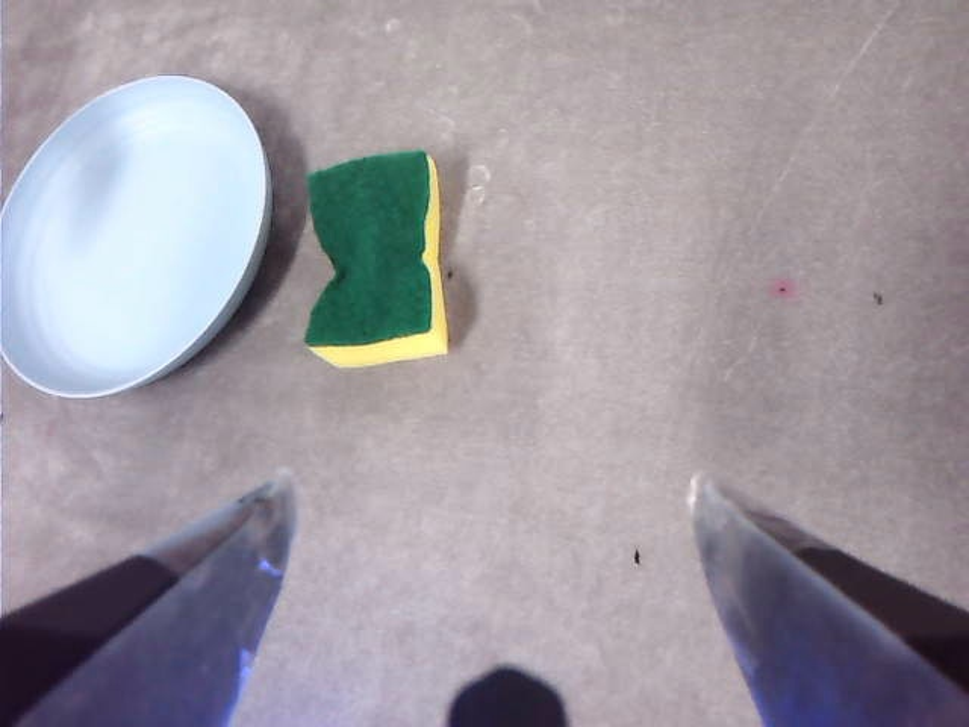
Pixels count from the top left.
### Should a stitched panorama frame go on the left or right edge to reveal more space on the side of the gripper opposite the sponge?
right

### If you push the sponge sideways from its right side, as seen from the camera, does it move toward the gripper or away from the gripper?
away from the gripper

### Gust hitting the plate at column 137, row 220 on its centre-facing side: would it move right or left in the photo?
left

